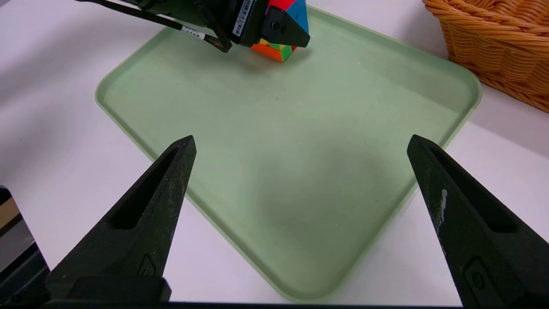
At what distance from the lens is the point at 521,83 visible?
24.3 cm

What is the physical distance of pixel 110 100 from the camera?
0.363m

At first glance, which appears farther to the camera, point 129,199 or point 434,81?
point 434,81

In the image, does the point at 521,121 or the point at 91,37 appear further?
the point at 91,37

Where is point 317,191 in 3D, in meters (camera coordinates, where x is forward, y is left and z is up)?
(0.252, -0.037, -0.032)

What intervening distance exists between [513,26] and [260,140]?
0.217 meters

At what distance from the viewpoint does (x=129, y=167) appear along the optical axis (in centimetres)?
30.9

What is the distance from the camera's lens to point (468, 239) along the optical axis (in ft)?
0.245

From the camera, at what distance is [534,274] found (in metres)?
0.059

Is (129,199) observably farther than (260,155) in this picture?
No

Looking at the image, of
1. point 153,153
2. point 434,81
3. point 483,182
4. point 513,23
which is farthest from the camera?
point 153,153

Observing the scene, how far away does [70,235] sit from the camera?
0.933 ft

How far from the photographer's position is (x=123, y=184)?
11.82 inches

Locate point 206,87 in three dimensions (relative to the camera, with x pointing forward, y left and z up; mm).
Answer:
(338, 85, 84)

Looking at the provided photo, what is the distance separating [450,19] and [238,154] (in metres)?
0.214

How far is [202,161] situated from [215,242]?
0.086 metres

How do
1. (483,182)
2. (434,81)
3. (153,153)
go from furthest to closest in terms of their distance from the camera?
(153,153) > (434,81) > (483,182)

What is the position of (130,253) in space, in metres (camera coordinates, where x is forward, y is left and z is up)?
(0.065, 0.034, -0.023)

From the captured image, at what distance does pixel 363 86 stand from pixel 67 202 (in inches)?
13.65

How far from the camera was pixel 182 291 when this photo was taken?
0.778 ft

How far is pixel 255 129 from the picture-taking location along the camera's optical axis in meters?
0.295

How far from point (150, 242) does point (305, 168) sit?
7.85 inches
